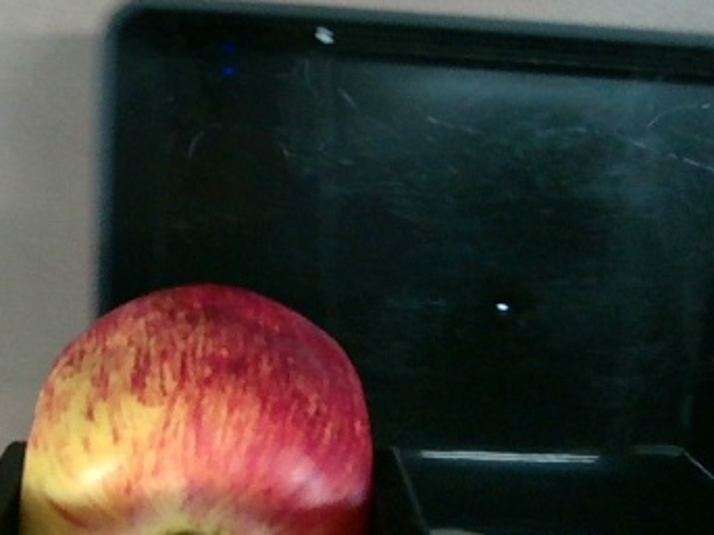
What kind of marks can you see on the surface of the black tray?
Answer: It has thin, pale scratches and scuffs on it.
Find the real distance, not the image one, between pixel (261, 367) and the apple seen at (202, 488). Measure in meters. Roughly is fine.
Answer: 0.02 meters.
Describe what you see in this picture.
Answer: A red and yellow apple is close to the camera at the lower left, in front of a shiny black tray-like container on a pale surface.
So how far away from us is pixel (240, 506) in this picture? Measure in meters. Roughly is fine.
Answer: 0.13 meters.
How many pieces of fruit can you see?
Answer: Just one.
